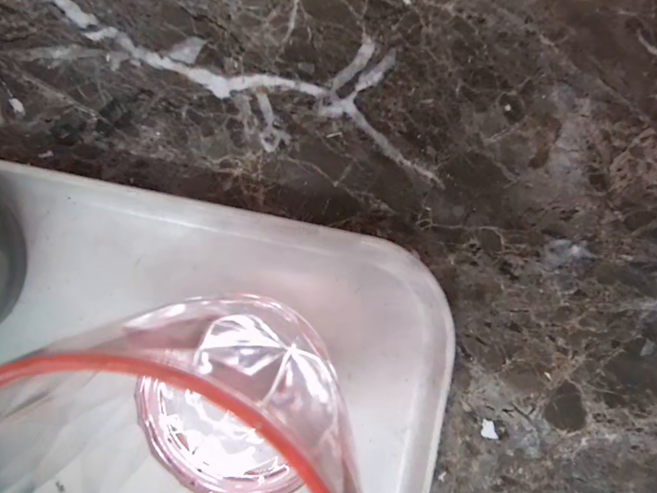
In this photo, does the spot at pixel (139, 33) lie less than 490 mm from the point the shot was taken from? -> yes
What distance is the spot at pixel (499, 398) from the camera at in millimetres? No need to be exact. -> 201 mm
Depth to the spot at pixel (464, 350), please. Report lengths in millimetres. No need to be exact. -> 201 mm
please estimate depth for the spot at pixel (375, 462)
Report lengths in millimetres. No need to be exact. -> 200 mm
Estimate the distance from the camera to the spot at pixel (467, 6). Report lengths in millimetres. No need to be exact. -> 194 mm
370 mm — is the spot at pixel (636, 113) closer than that to the camera? -> yes
